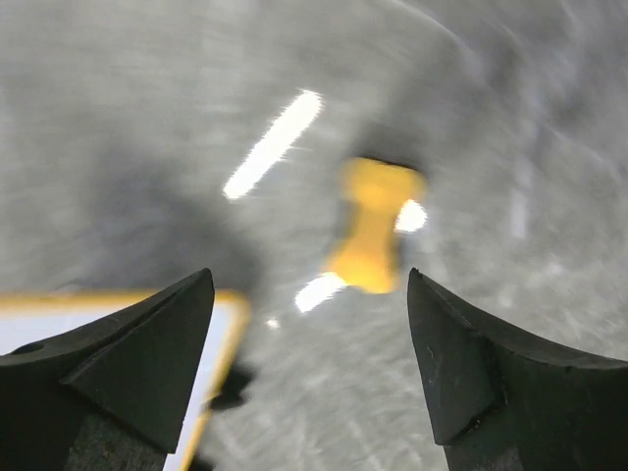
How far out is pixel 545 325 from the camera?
217 millimetres

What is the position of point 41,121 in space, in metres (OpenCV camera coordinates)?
(-0.179, -0.072, 0.244)

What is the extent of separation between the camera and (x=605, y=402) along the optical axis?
0.158 ft

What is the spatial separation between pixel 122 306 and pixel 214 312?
0.167 ft

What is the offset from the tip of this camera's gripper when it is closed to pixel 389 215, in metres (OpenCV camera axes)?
(0.038, -0.027, 0.040)

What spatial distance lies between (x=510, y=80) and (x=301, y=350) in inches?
8.16

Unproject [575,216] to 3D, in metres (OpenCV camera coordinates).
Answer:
(0.125, -0.008, 0.188)

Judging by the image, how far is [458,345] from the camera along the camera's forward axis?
0.305ft

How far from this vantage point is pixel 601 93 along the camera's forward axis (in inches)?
6.44

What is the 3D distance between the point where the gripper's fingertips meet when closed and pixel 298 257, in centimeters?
9.0

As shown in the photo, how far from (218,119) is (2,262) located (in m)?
0.246

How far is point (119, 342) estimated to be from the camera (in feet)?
0.271

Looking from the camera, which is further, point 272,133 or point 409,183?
point 272,133

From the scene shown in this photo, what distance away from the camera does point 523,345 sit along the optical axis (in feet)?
0.260

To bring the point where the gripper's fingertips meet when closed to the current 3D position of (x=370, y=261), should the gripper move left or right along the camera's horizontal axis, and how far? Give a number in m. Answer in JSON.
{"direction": "right", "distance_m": 0.031}

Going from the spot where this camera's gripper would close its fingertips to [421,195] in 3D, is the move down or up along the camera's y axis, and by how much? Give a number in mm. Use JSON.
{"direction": "up", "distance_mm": 38}

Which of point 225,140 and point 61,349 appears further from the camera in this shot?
point 225,140

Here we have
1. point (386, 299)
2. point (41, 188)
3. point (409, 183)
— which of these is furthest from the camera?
point (41, 188)

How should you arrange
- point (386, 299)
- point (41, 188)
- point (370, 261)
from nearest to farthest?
point (370, 261), point (386, 299), point (41, 188)

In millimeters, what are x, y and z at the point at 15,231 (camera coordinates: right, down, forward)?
(-237, -2, 294)

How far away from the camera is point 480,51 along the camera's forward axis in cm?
16.8

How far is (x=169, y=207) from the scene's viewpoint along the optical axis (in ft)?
0.811

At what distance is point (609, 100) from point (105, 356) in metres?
0.206

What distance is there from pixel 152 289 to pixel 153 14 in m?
0.182

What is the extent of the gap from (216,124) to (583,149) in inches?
7.25

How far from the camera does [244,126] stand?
0.211 metres
